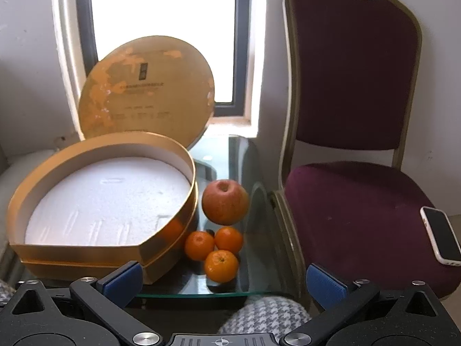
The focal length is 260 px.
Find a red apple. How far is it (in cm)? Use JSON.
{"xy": [226, 202], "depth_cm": 39.2}
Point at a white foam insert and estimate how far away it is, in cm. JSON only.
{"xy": [114, 201], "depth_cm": 46.5}
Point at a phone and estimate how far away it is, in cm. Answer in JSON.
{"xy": [436, 221], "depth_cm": 45.6}
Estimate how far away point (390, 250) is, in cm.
40.6
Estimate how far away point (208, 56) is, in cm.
63.1
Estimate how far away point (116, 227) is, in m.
0.42
